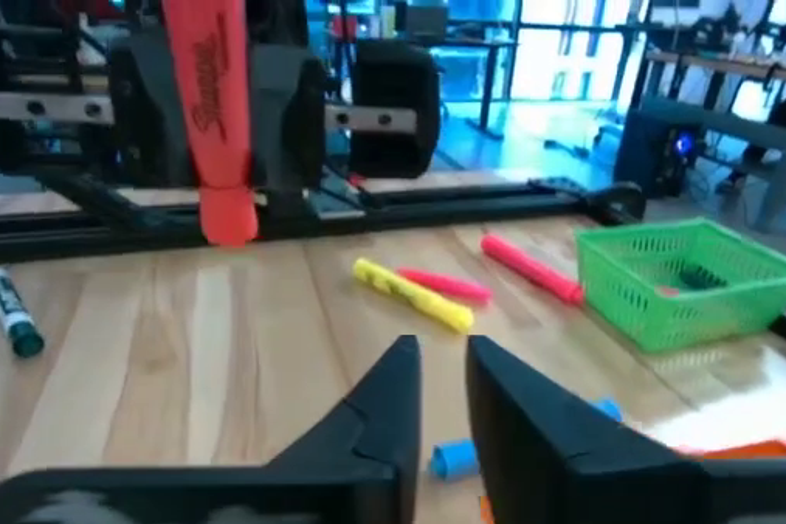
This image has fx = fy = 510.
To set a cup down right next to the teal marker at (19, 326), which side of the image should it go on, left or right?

Left.

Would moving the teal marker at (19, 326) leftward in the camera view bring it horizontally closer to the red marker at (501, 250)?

No.

